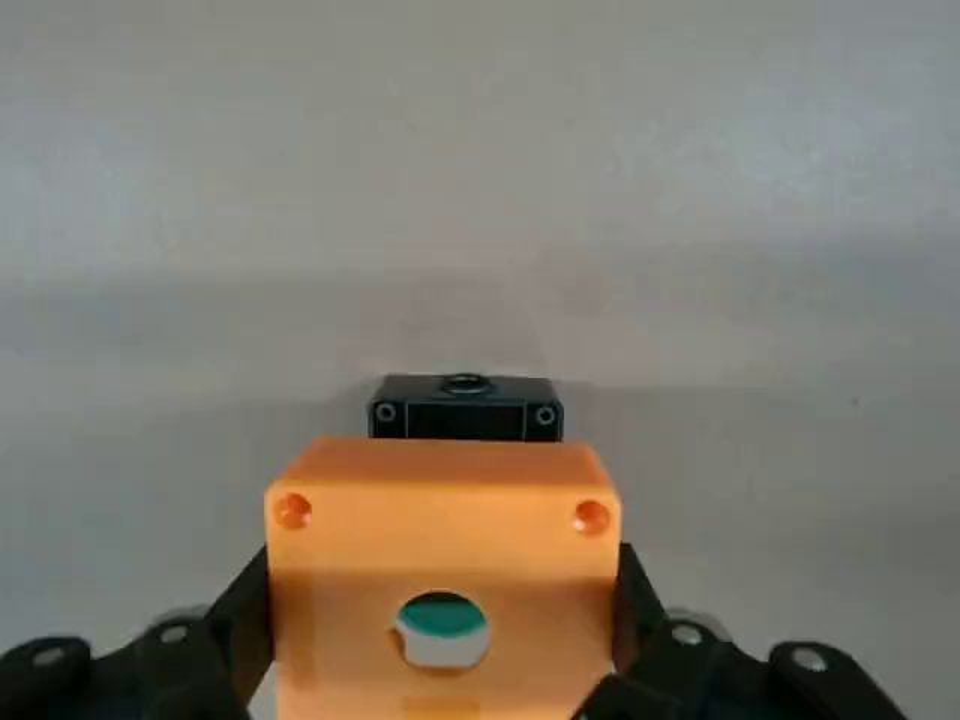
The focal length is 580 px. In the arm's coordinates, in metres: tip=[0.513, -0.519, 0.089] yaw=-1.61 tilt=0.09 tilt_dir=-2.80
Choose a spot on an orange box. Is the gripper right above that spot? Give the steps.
Orange box: at (507, 525)
Going straight down, the gripper lands at: (451, 557)
Error right in the picture ≈ 0.013 m
Error up in the picture ≈ 0.024 m
Picture right, in the arm's axes = (cos(yaw), sin(yaw)) = (cos(-1.61), sin(-1.61)) = (-0.039, -0.999)
Picture up, in the arm's axes = (-sin(yaw), cos(yaw)) = (0.999, -0.039)
Move = error right × picture right + error up × picture up = 0.013 × (-0.039, -0.999) + 0.024 × (0.999, -0.039) = (0.023, -0.014) m
New position = tip + move = (0.513, -0.519) + (0.023, -0.014) = (0.536, -0.533) m
Distance to move = √(0.023² + (-0.014)²) = 0.027 m
Lined up (within 0.02 m)? 0.027 ≥ 0.02, so no
